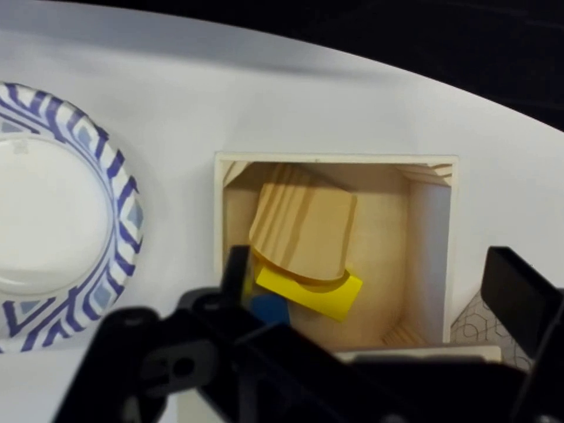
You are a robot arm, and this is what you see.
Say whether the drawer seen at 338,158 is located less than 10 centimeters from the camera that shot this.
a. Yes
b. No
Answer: b
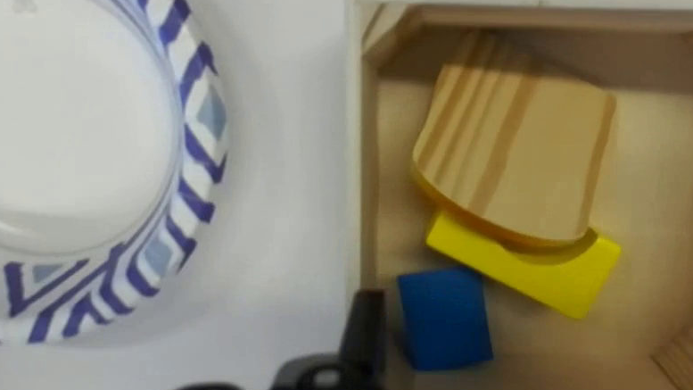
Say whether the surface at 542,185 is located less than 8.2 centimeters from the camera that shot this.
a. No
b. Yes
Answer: a
